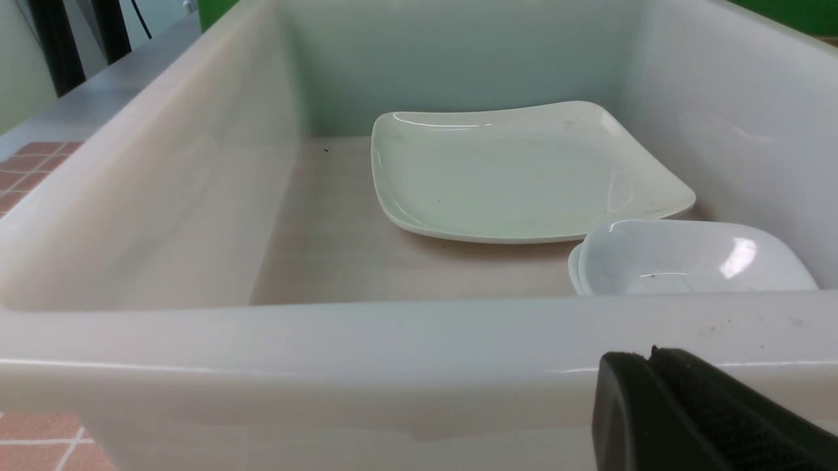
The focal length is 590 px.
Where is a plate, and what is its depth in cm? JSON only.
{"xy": [519, 175], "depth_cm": 50.1}
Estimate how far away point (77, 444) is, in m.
0.288
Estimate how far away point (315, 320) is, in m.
0.146
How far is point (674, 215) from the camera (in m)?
0.413
